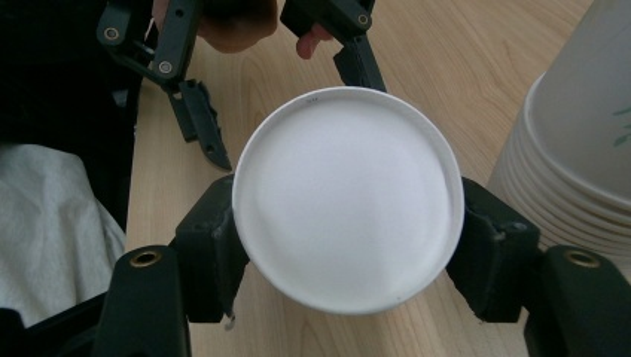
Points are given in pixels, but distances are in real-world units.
Input: Now find how far the point at (468, 165) is from the point at (328, 82). Roughly is fine.
Output: 6 inches.
Input: Which is closer: the point at (377, 104), the point at (174, 31)?
Output: The point at (377, 104).
Input: Okay, the point at (250, 206) versus the point at (468, 165): which one's closer to the camera?
Output: The point at (250, 206).
